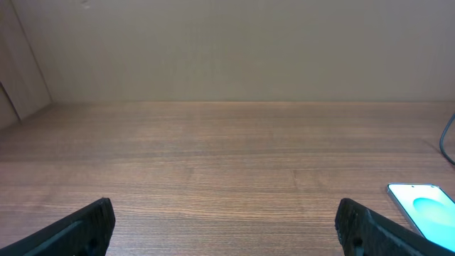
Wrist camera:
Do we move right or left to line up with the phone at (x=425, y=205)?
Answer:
right
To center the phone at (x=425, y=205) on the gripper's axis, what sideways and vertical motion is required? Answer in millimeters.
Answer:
right by 260 mm; down by 150 mm
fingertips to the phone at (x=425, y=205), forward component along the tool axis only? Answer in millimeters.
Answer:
155 mm
